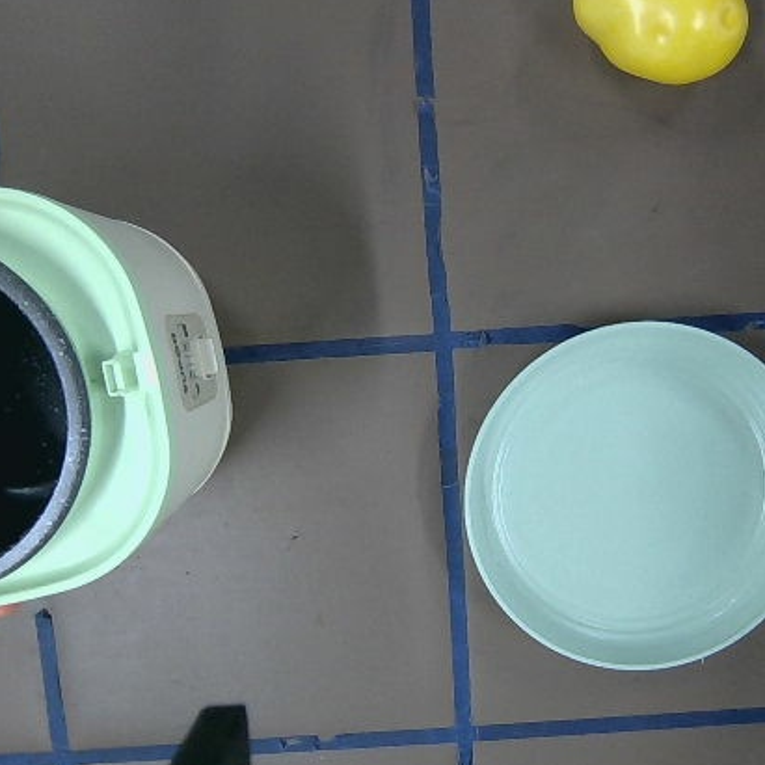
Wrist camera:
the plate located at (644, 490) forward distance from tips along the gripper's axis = 34.1 cm
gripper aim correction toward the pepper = 9.6 cm right, then 23.0 cm up
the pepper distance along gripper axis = 29.2 cm
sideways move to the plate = 10.4 cm right
